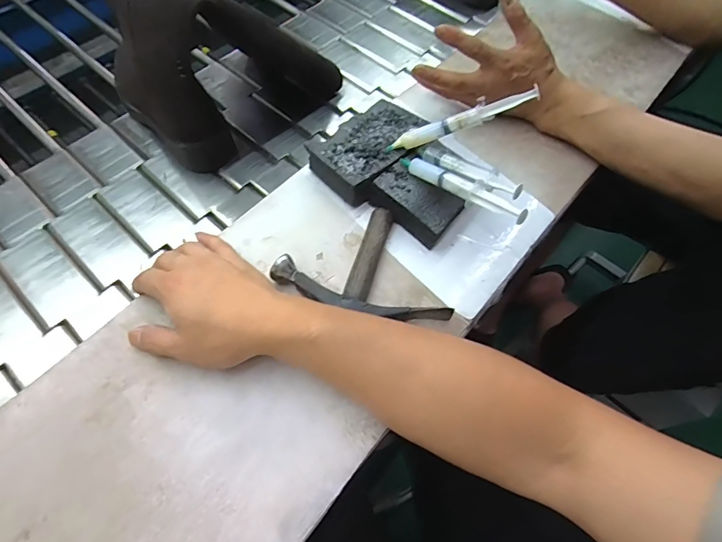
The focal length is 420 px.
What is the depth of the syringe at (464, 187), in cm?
40.1
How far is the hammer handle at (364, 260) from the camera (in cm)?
41.8
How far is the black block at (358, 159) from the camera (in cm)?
47.3
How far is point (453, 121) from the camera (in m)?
0.412
